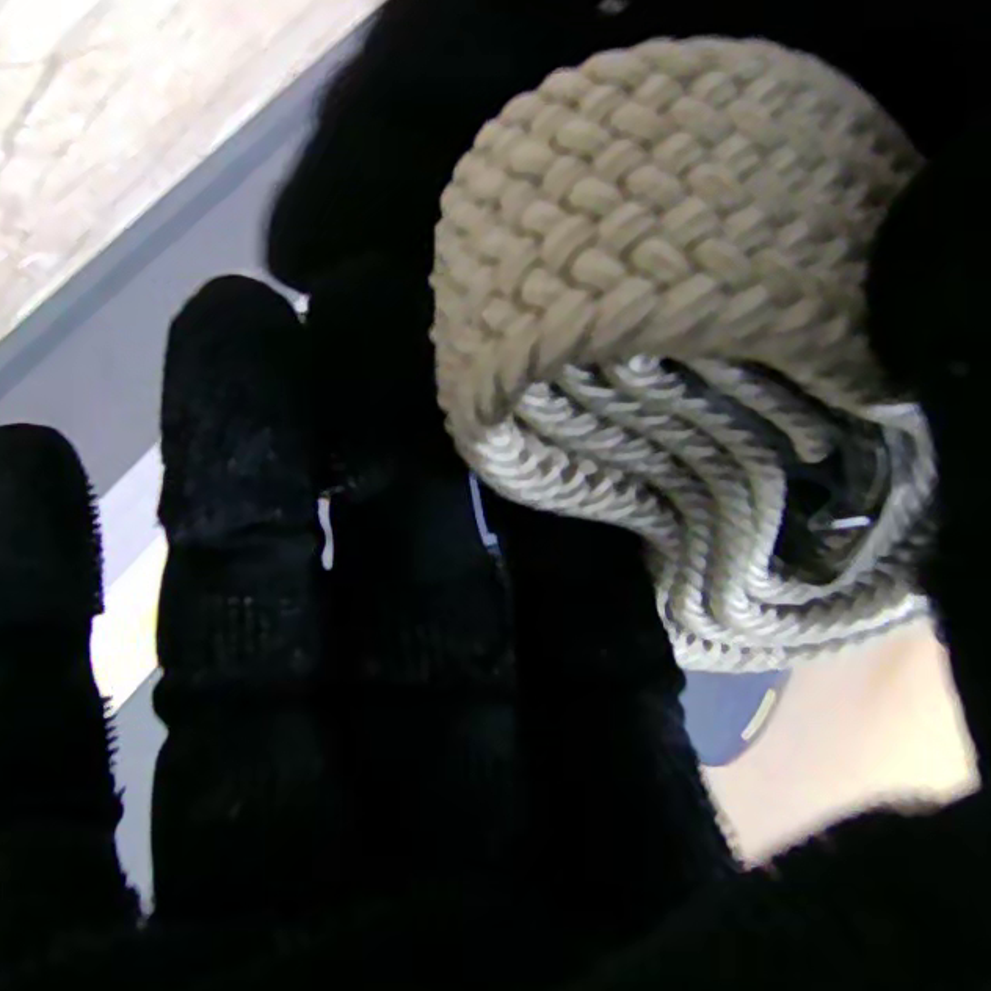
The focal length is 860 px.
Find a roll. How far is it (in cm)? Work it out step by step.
Location: (665, 239)
Opposite edges: (437, 370), (869, 345)
Size in pixels = √((869 - 437)² + (370 - 345)²) = 433 px
Physical size ≈ 4.1 cm
Distance from the camera = focal length · physical size / size in pixels = 860 · 4.1 / 433 = 8.1 cm
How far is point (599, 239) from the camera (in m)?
0.078
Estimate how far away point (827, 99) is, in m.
0.080
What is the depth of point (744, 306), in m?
0.073
